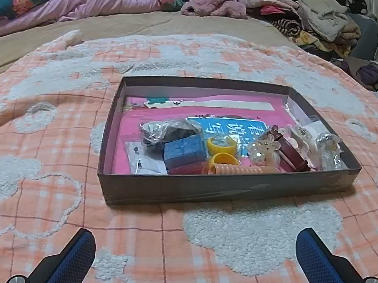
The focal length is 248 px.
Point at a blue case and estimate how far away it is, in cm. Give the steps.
Pixel: (184, 149)
Edges: (163, 160), (205, 145)
Size in pixels = sqrt((205 - 163)**2 + (160 - 145)**2) = 45 px
Physical size ~ 4.6 cm
Distance = focal length * physical size / size in pixels = 248 * 4.6 / 45 = 25.4 cm
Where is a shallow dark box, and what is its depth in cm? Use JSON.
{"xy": [227, 186], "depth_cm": 23.4}
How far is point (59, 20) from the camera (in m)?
1.122
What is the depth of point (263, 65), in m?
0.626
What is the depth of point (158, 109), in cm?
36.9
